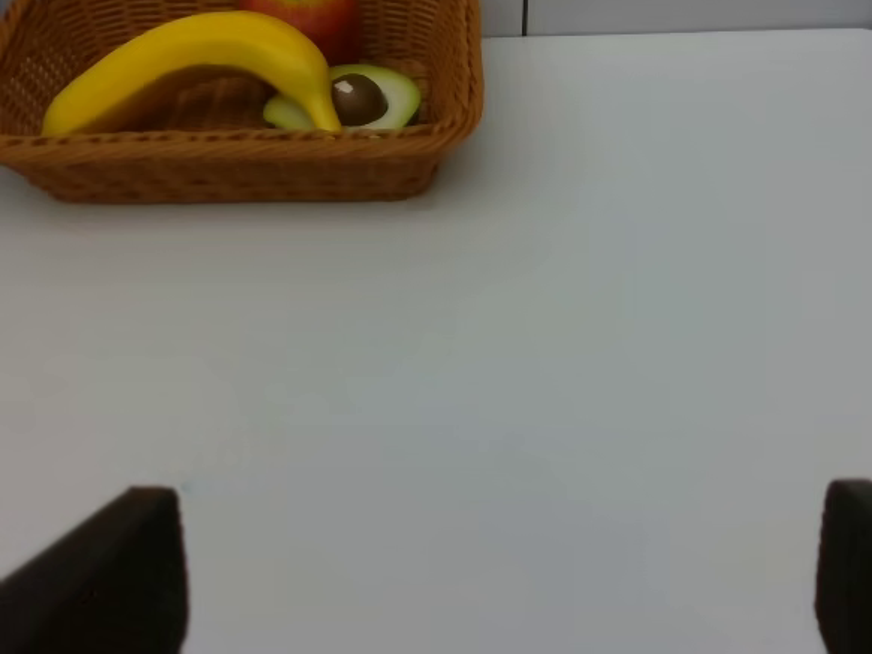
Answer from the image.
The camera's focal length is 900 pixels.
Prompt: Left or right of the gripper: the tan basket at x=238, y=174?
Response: left

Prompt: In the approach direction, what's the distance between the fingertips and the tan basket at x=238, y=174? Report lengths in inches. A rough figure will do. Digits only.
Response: 15

